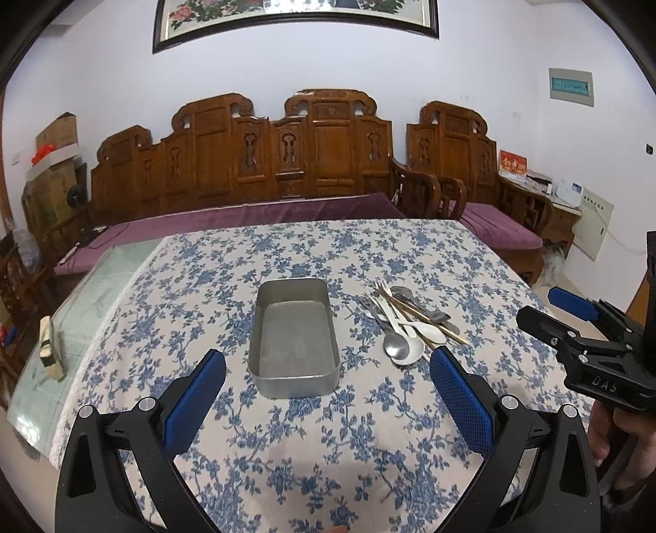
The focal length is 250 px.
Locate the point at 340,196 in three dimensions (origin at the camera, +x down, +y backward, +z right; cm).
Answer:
(-47.0, -138.1, 7.0)

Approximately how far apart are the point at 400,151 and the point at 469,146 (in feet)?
1.612

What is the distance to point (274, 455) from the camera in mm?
250

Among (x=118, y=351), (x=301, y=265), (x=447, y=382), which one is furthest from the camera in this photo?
(x=301, y=265)

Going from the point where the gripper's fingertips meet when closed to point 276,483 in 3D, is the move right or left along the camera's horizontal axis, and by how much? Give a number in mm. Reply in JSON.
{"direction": "left", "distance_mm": 60}

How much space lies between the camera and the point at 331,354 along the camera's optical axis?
1.272 ft

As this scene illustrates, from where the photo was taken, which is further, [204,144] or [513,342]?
[204,144]

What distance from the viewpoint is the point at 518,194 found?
118.1cm

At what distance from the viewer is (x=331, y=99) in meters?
1.157

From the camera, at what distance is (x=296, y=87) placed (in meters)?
1.123

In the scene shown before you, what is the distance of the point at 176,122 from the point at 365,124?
1135 mm

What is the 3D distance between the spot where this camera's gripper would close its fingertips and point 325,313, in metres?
0.332

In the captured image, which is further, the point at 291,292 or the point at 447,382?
the point at 291,292

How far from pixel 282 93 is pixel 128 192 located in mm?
1168

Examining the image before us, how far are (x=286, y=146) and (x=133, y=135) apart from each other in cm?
107.8

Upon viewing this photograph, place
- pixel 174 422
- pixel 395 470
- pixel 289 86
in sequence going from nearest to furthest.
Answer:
pixel 174 422
pixel 395 470
pixel 289 86

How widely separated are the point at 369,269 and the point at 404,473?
43.6cm

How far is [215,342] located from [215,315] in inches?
2.89

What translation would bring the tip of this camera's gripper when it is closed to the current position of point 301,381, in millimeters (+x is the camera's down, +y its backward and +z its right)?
(94, -165, -32)

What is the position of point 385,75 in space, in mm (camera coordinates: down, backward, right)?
(-1202, -1104, 339)

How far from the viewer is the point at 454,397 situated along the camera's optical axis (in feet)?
0.280

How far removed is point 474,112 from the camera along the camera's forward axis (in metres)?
1.190

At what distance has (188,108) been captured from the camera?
1.074 metres

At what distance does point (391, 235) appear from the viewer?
728mm

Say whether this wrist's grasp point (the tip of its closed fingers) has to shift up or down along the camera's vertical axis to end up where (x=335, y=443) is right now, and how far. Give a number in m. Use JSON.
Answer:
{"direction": "down", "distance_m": 0.170}

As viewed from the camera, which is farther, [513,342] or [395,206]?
[395,206]

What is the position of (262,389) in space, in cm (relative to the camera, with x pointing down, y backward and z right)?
(14.8, -30.7, -8.7)
